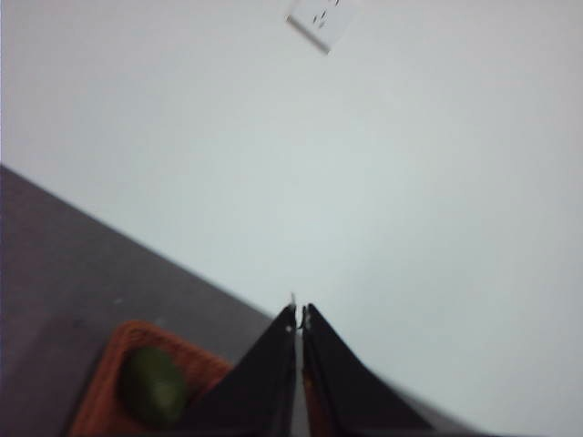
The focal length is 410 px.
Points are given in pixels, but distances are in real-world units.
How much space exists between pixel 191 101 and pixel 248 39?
14.3 centimetres

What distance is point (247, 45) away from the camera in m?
0.712

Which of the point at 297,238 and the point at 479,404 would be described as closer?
the point at 297,238

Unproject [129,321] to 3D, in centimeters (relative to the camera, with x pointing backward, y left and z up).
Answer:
(-44.0, 18.3, -11.0)

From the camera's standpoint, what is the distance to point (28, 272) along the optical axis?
1.646ft

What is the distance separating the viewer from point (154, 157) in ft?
2.376

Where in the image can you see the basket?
(105, 401)

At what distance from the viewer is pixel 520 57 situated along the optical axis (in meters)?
0.809

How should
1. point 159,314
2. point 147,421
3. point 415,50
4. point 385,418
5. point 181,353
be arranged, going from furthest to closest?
point 415,50 → point 159,314 → point 181,353 → point 147,421 → point 385,418

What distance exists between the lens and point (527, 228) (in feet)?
2.933

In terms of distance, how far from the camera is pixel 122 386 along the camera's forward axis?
39.6 centimetres

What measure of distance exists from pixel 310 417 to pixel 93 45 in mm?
731

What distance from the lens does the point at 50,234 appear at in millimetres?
599

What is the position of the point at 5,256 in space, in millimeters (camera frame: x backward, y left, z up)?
(-498, 358, -46)

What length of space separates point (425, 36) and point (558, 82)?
0.300 meters

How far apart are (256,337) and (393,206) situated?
1.204 ft

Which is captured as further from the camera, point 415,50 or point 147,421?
point 415,50

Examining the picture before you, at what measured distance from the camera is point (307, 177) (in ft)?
2.574
